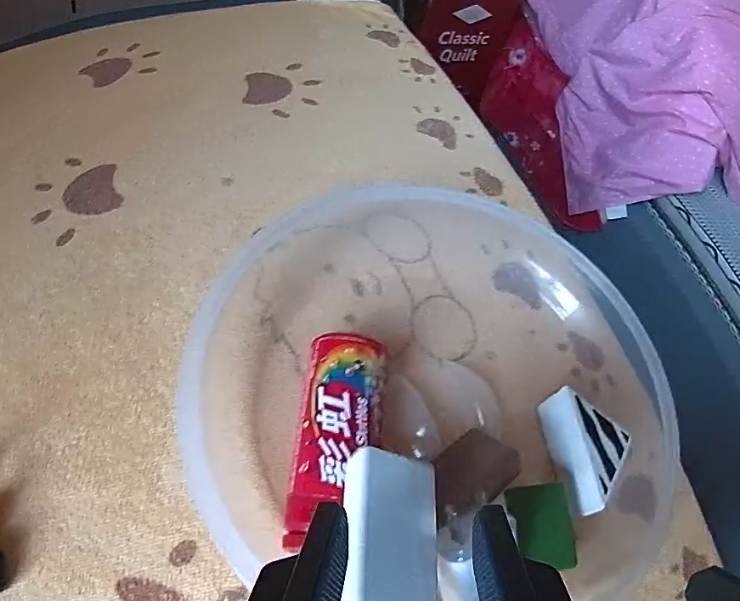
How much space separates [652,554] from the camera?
7.15 inches

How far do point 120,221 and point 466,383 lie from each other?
8.04 inches

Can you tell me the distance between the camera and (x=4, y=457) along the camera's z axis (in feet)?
0.610

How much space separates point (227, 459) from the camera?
207 millimetres

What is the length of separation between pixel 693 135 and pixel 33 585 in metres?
1.176

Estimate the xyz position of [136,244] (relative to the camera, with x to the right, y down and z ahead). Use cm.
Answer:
(-12.4, -3.3, 25.9)

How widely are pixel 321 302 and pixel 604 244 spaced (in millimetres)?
1057

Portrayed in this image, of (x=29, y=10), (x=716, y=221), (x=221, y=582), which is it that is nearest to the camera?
(x=221, y=582)

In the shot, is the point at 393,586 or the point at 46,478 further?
the point at 46,478

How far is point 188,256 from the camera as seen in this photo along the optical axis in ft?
0.854

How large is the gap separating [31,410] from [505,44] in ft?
4.739

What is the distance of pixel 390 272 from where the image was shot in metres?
0.277

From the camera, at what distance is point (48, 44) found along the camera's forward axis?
1.174 ft

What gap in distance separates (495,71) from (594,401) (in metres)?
1.327

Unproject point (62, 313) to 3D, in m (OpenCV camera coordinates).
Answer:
(-0.153, 0.001, 0.229)

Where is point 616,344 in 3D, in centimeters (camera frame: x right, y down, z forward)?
(13.4, 2.1, 26.4)

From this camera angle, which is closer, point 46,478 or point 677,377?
point 46,478

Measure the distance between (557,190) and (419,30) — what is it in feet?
1.717

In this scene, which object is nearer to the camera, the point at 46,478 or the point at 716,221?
the point at 46,478

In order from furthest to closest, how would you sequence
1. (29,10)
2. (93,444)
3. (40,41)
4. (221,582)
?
(29,10) > (40,41) > (93,444) > (221,582)

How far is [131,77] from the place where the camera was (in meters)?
0.338

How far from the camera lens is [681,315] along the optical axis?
972 mm

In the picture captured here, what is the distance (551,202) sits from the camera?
125.6cm
